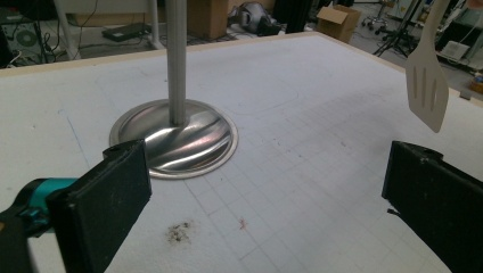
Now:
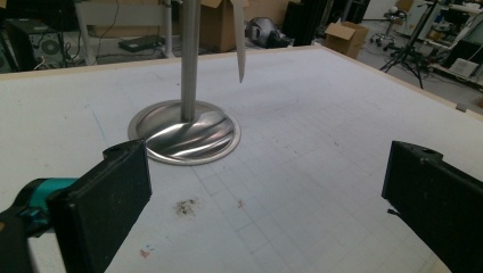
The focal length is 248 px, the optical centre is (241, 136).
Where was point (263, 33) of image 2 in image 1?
[254, 18]
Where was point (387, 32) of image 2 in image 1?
[379, 15]
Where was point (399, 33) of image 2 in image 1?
[391, 16]
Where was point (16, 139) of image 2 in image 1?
out of view
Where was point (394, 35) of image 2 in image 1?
[386, 18]
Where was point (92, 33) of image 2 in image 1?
[73, 22]
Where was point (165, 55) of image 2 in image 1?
[152, 44]
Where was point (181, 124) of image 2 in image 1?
[170, 129]
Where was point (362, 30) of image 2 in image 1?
[354, 13]
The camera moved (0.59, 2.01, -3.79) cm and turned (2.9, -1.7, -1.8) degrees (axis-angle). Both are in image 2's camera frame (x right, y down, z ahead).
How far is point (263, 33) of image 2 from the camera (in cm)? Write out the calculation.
In image 1: (254, 18)
Lens distortion: small
With the camera's turn undone = (254, 18) rotated by (-2.9, 1.7, 1.8) degrees = (264, 33)
Parallax in x = 264 − 263 = 1 px, too small to triangulate
Depth by eye ≈ 250.0 cm
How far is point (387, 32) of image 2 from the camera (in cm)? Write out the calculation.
In image 1: (379, 15)
Lens distortion: small
With the camera's turn undone = (379, 15) rotated by (-2.9, 1.7, 1.8) degrees = (389, 33)
Parallax in x = 389 − 387 = 2 px, too small to triangulate
Depth by eye ≈ 339.4 cm
